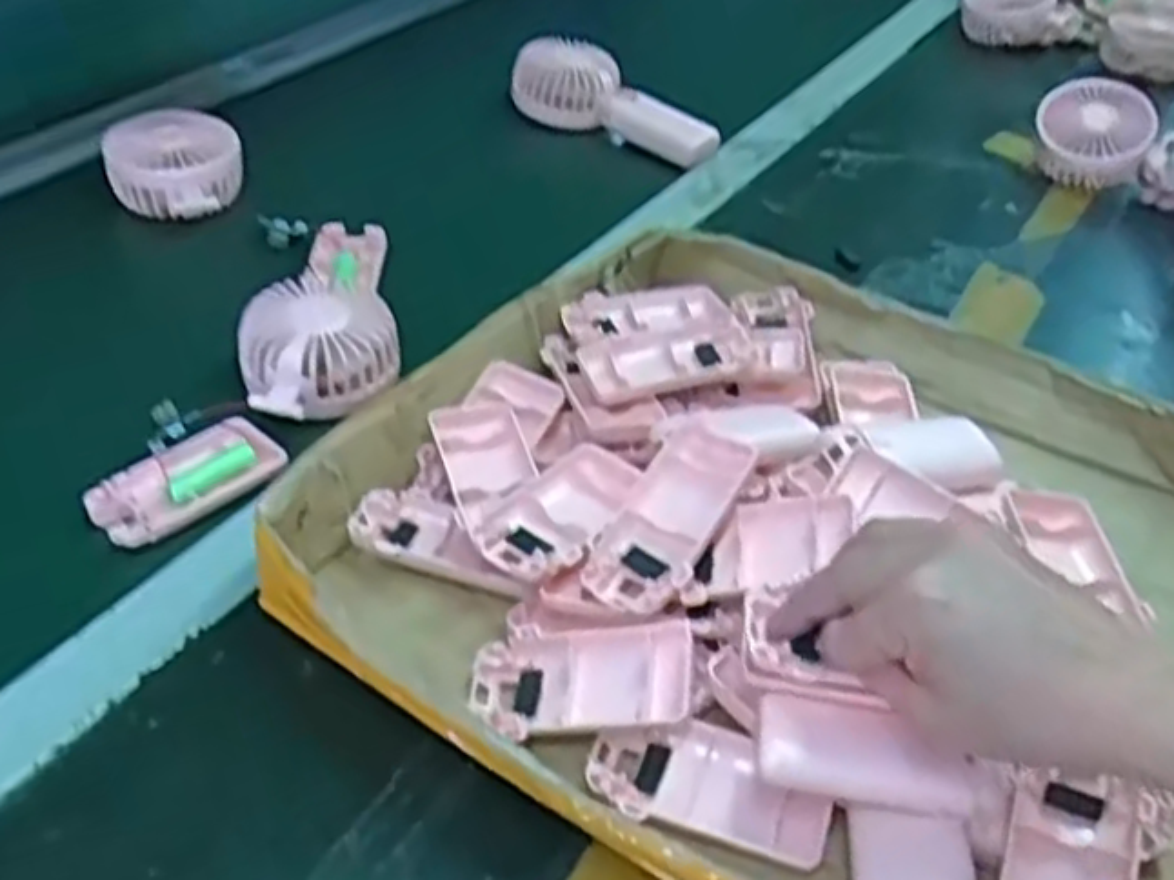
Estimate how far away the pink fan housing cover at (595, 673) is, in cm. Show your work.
Edges: (469, 695), (693, 668)
Actual size ≈ 9.4 cm
Size in the image = √((693 − 469)² + (695 − 668)²) = 226 px
Focal length ≈ 1160 px
Depth = focal length × actual size / size in the image = 1160 × 9.4 / 226 = 48.2 cm
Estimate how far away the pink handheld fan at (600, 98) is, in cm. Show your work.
Edges: (511, 72), (719, 136)
Actual size ≈ 17.1 cm
Size in the image = √((719 − 511)² + (136 − 72)²) = 218 px
Depth = focal length × actual size / size in the image = 1160 × 17.1 / 218 = 91.0 cm
